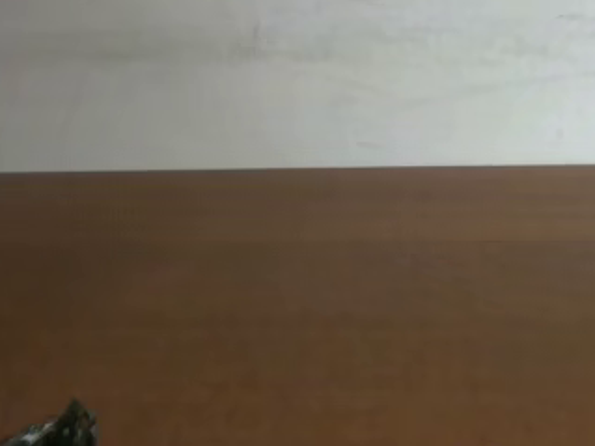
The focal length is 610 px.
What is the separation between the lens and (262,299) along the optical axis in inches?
17.21

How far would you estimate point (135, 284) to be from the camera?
47.4 centimetres

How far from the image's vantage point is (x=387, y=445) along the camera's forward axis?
1.006 ft

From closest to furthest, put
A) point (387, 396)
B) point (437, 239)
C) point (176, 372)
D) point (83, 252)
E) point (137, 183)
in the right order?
1. point (387, 396)
2. point (176, 372)
3. point (437, 239)
4. point (83, 252)
5. point (137, 183)

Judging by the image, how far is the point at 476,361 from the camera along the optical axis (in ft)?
1.157

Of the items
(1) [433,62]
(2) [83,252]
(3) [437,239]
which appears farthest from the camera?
(1) [433,62]

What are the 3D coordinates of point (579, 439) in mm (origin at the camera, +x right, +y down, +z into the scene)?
(144, 111, 290)

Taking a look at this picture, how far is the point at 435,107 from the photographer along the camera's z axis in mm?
586

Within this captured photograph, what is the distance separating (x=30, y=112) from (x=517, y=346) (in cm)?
54.4

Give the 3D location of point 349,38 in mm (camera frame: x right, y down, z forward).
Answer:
(50, -173, 570)

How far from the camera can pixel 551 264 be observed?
1.428 ft

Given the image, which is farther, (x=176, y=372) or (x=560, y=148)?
(x=560, y=148)

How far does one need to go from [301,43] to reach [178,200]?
0.189 metres

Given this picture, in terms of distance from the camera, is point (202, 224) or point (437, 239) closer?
point (437, 239)

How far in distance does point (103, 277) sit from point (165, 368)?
132 millimetres

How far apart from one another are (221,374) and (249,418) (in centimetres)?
4.4

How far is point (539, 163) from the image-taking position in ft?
1.944

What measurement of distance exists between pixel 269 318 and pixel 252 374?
0.056m

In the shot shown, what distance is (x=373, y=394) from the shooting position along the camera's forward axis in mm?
339

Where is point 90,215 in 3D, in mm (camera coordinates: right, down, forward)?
(-187, -6, 590)

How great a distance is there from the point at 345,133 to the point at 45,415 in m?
0.376

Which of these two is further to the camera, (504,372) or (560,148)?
(560,148)

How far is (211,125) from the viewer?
64.0 centimetres
